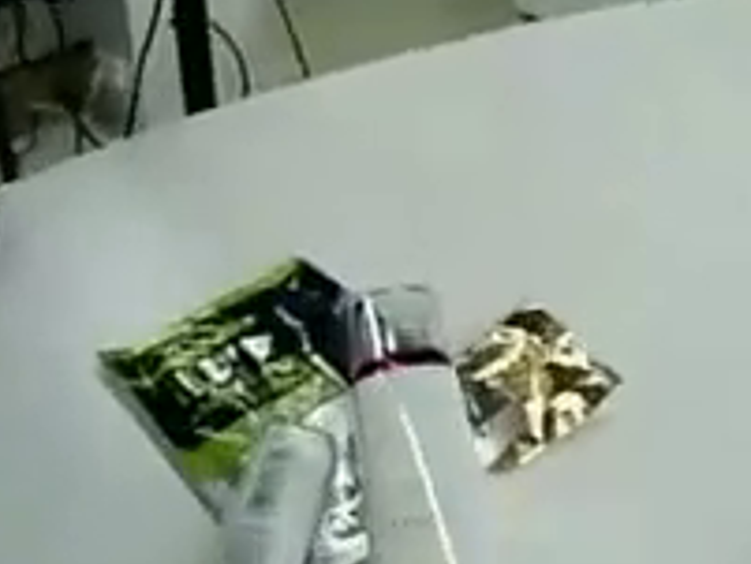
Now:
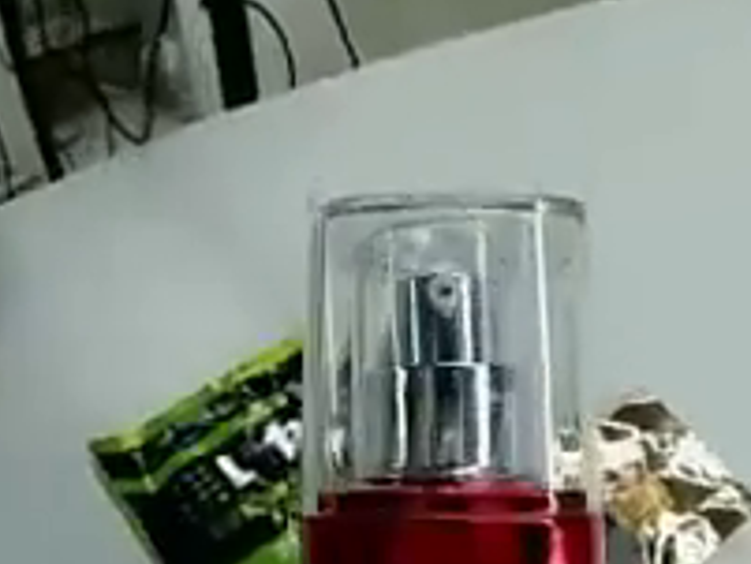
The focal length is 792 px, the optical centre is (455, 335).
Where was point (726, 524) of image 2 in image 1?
[593, 397]
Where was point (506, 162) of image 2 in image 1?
[432, 154]
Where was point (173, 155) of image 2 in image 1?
[155, 146]
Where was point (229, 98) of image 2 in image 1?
[192, 106]
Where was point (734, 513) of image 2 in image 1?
[599, 389]
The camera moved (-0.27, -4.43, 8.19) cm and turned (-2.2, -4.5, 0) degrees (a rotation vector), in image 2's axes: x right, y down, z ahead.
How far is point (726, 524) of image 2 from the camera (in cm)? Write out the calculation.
In image 1: (593, 397)
Lens distortion: too large to triangulate
Depth: about 23.3 cm
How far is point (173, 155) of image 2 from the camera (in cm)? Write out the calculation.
In image 1: (155, 146)
Lens distortion: too large to triangulate
Depth: about 43.4 cm
